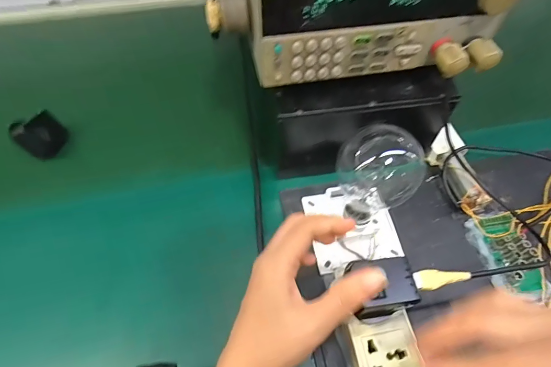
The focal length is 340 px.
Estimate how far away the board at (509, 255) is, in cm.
34.2
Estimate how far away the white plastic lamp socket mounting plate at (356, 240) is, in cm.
35.1
